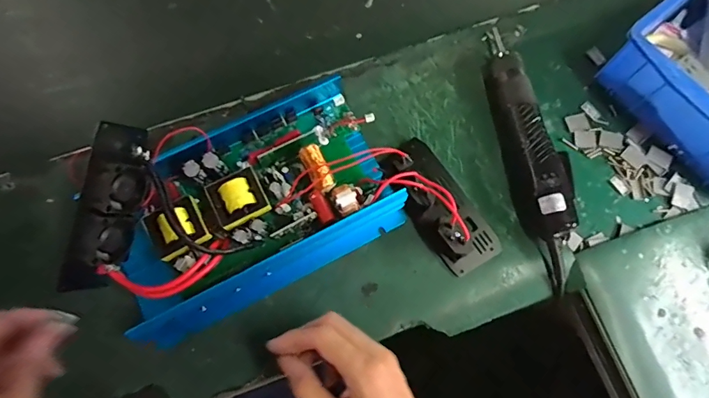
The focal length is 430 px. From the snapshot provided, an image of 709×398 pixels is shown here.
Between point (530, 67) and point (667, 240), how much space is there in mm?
229

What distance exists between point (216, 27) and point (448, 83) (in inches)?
22.70

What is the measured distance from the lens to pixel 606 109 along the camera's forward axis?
46.9 cm

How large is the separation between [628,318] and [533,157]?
179 millimetres

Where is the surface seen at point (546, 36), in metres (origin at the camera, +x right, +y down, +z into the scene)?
(0.224, -0.190, 0.498)

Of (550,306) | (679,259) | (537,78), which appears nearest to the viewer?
(679,259)

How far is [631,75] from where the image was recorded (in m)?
0.436

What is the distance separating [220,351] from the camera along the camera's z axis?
39.8cm

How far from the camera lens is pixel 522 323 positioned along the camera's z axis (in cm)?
105.3

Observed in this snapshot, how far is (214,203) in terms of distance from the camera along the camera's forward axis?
387mm

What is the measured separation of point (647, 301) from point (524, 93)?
235mm

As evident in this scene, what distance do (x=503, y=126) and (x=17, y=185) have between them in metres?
0.495

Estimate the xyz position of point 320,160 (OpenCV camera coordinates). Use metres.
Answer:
(-0.031, -0.035, 0.388)

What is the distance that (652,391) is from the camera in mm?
396

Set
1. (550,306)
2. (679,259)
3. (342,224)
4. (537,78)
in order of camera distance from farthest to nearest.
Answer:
(550,306) > (537,78) > (679,259) > (342,224)

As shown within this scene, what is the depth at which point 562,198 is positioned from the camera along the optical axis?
402 millimetres

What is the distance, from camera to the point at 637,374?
401mm

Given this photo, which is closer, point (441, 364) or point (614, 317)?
point (614, 317)

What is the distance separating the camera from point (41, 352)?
29.7 cm

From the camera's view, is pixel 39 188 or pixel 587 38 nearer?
pixel 39 188

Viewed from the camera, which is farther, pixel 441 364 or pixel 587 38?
pixel 441 364

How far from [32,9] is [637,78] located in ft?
2.583

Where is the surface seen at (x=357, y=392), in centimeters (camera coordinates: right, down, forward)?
(0.2, 13.6, 30.0)
